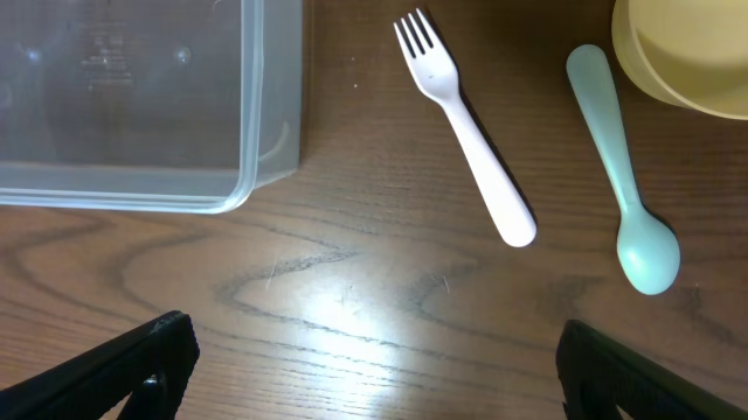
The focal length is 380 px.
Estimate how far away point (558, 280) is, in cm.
24.8
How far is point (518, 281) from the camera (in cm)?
25.2
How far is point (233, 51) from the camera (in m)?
0.255
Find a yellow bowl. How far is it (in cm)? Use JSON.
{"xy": [679, 36], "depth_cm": 21.5}
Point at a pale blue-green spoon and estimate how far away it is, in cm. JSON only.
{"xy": [648, 243], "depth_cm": 22.9}
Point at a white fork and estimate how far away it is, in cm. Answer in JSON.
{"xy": [433, 65], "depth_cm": 23.6}
